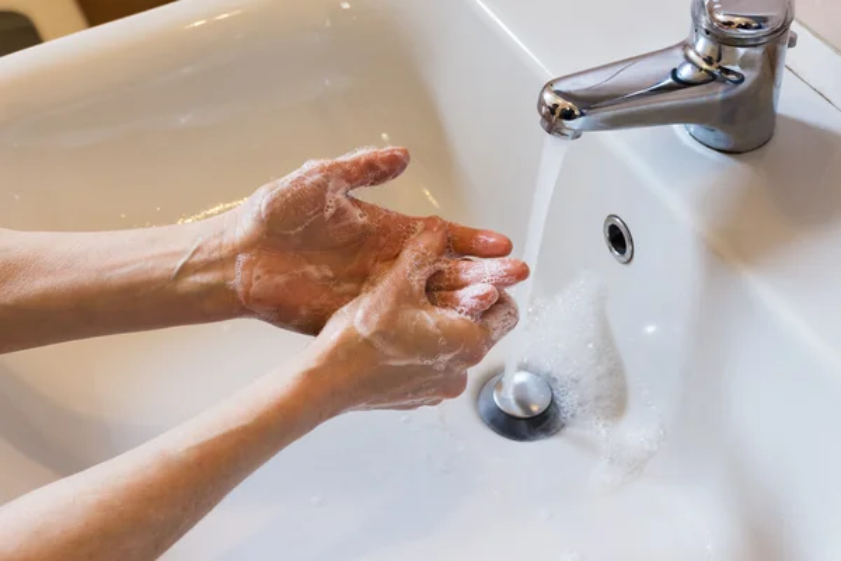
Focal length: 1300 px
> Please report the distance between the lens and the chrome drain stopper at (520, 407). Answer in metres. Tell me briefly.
From the lens, the chrome drain stopper at (520, 407) is about 0.914 metres away.
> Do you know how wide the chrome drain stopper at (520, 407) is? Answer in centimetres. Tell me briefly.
The estimated width of the chrome drain stopper at (520, 407) is 6.2 centimetres.
